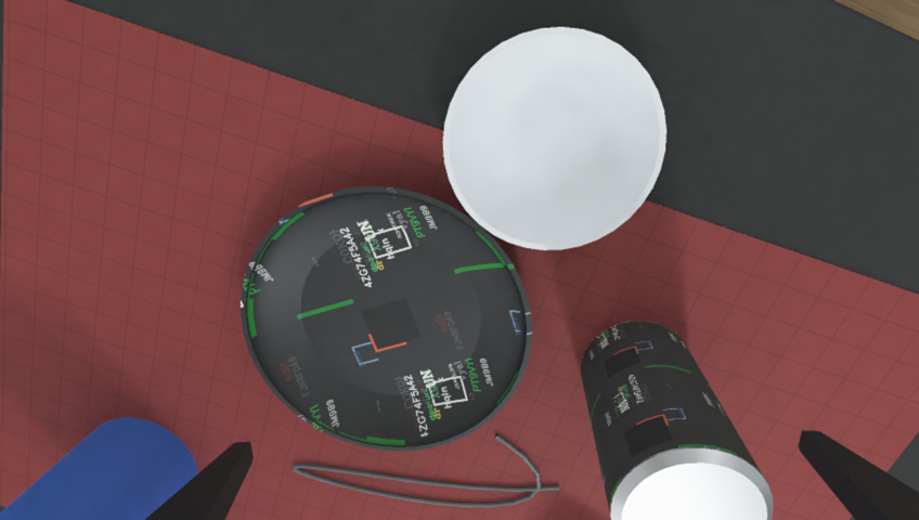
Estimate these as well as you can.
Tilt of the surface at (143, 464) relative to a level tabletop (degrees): 89 deg
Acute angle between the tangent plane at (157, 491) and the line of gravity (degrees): 1 deg
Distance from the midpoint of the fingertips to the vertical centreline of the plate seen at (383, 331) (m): 0.12 metres
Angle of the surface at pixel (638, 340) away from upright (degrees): 0 deg
